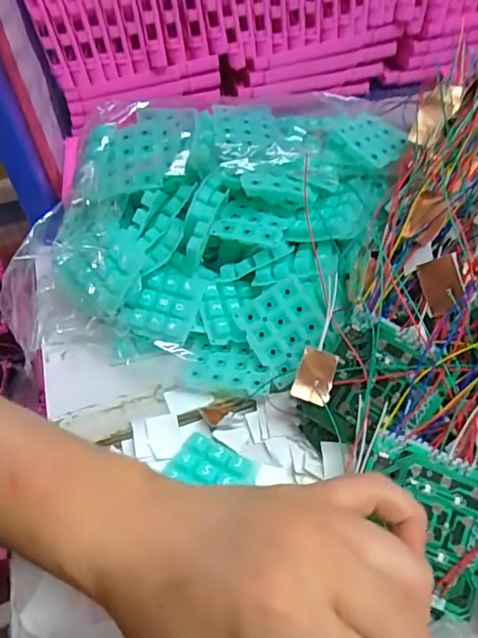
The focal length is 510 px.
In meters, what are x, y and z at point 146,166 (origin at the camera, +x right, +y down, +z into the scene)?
(-0.066, -0.109, 0.360)

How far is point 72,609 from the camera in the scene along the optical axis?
0.276 meters

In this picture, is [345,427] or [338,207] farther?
[338,207]

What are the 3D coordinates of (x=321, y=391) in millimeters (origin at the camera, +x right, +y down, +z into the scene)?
(48, 42, 297)

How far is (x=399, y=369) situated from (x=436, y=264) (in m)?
0.063

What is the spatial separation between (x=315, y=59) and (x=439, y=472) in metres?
0.443

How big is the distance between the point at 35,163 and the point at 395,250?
31.2 cm

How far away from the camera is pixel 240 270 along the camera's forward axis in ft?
1.182

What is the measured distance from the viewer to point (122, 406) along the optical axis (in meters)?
0.344

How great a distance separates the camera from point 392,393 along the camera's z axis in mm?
292

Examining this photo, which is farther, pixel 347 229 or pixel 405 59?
pixel 405 59

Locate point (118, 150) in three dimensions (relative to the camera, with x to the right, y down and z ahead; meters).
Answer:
(-0.090, -0.126, 0.376)

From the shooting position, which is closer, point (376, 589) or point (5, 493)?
point (376, 589)

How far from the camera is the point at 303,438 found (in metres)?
0.323

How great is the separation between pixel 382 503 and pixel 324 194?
0.229 metres

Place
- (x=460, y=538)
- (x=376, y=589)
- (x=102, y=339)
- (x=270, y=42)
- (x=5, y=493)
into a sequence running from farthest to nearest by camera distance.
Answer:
(x=270, y=42) > (x=102, y=339) > (x=460, y=538) > (x=5, y=493) > (x=376, y=589)

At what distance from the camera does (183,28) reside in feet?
1.658

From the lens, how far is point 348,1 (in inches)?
19.88

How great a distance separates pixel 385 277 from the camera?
30.3 centimetres

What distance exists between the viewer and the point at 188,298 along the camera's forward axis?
348 millimetres

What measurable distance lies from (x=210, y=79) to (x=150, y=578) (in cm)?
49.5

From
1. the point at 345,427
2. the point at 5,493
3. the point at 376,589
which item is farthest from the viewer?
the point at 345,427

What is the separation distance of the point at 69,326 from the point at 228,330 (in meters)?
0.124
